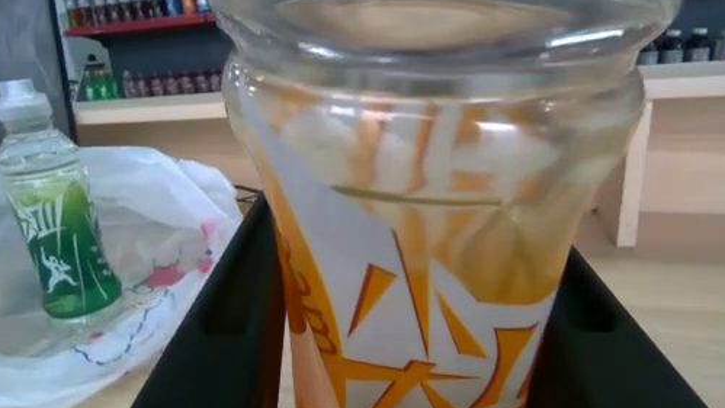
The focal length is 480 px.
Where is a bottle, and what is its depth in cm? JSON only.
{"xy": [37, 164], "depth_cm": 40.6}
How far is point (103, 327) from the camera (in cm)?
45.4
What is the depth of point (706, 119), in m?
0.523
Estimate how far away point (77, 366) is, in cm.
37.0
